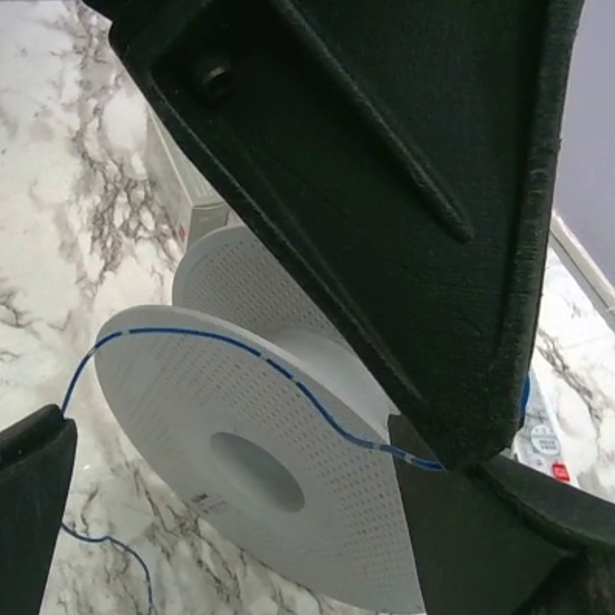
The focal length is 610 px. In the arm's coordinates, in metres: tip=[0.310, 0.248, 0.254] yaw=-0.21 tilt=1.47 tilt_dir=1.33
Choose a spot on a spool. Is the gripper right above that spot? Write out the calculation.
Spool: pixel (211, 411)
Spot straight below the gripper: (228, 418)
Error right in the picture ≈ 0.012 m, ignoring height (the point only appears left of the landing spot because of the viewpoint)
Error up in the picture ≈ 0.059 m
Picture right, in the arm's axes = (cos(yaw), sin(yaw)) = (cos(-0.21), sin(-0.21)) = (0.978, -0.208)
Picture up, in the arm's axes = (-sin(yaw), cos(yaw)) = (0.208, 0.978)
Move = error right * picture right + error up * picture up = 0.012 * (0.978, -0.208) + 0.059 * (0.208, 0.978) = (0.024, 0.055) m
Goal = tip + move = (0.310, 0.248) + (0.024, 0.055) = (0.334, 0.303) m
Distance to move = sqrt(0.024^2 + 0.055^2) = 0.060 m
Lined up (within 0.02 m)? 0.060 >= 0.02, so no
